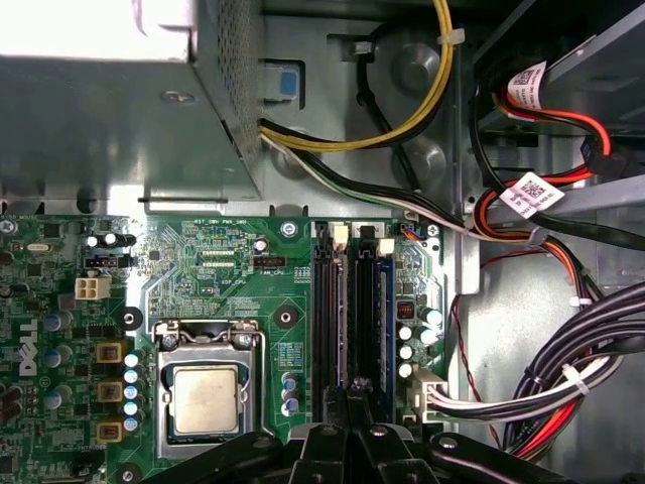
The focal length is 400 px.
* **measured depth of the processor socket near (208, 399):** 18.7 centimeters
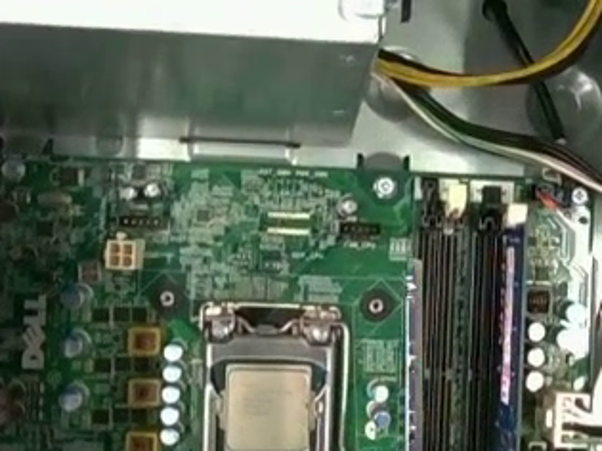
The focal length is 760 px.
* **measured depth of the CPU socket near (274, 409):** 26.8 centimeters
